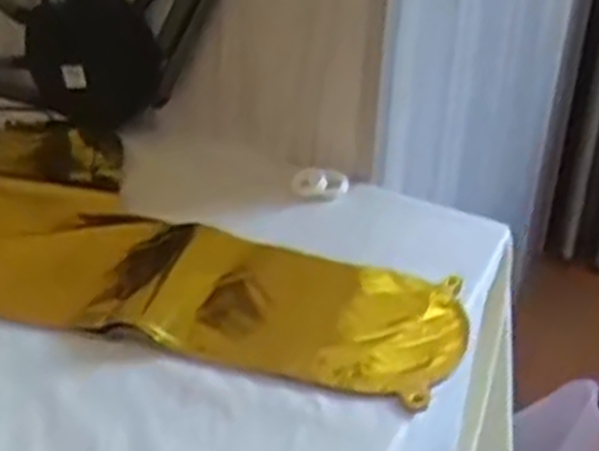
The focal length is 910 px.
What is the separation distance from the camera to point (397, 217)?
26.79 inches

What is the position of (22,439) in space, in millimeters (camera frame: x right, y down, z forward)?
(-137, 106, 461)

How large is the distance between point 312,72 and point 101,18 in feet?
0.598

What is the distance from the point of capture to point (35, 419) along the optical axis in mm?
473

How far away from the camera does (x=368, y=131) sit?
68.5 cm

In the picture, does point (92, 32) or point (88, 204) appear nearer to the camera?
point (88, 204)

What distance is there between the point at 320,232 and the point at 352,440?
23.1cm

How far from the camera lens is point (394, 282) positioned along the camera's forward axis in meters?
0.587

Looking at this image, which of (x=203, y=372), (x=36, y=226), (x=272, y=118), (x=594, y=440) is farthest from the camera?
(x=594, y=440)

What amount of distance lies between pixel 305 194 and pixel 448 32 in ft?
0.823

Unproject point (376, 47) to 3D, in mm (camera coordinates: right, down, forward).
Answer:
(55, -128, 645)

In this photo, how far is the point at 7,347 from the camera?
51.7 centimetres

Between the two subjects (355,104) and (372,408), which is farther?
(355,104)

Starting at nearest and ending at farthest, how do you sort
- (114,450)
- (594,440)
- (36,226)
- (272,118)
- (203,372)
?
(114,450) → (203,372) → (36,226) → (272,118) → (594,440)

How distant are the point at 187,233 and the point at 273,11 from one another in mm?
176

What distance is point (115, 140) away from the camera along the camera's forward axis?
0.756 metres

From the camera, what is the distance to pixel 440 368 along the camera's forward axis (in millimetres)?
519

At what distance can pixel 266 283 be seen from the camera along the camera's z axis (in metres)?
0.594

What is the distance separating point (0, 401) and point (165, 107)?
1.037ft

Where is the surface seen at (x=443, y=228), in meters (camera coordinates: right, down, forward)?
(0.107, 0.002, 0.671)

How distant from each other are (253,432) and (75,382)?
10.4 centimetres

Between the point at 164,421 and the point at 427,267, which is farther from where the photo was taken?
the point at 427,267

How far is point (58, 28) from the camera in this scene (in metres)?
0.731
